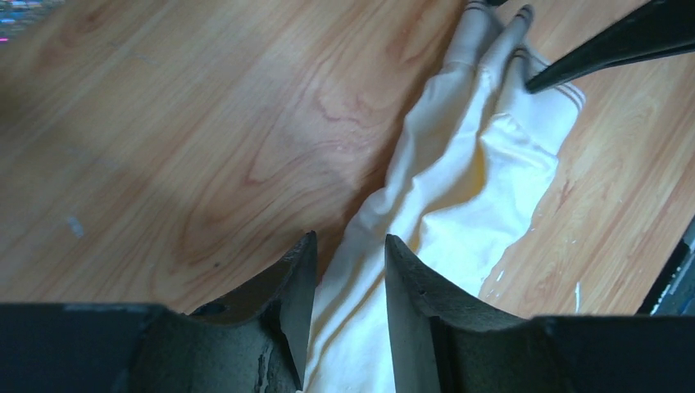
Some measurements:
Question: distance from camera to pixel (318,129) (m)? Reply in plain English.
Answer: Maybe 0.145 meters.

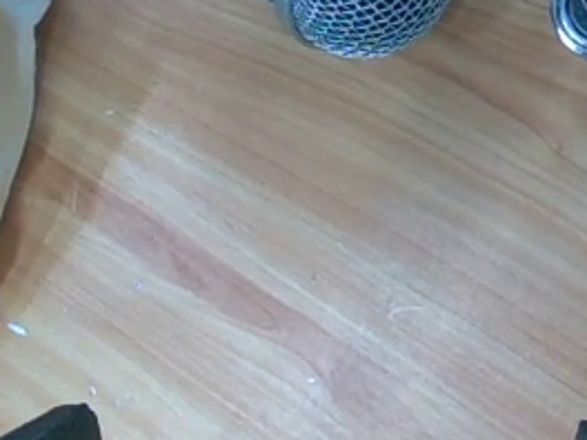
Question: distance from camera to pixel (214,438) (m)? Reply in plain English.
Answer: Maybe 0.301 meters.

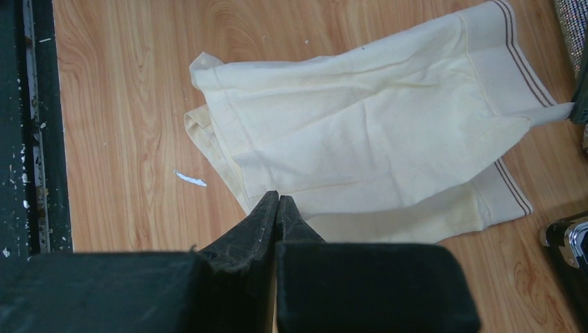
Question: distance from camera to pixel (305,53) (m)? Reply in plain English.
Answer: Maybe 0.270 meters.

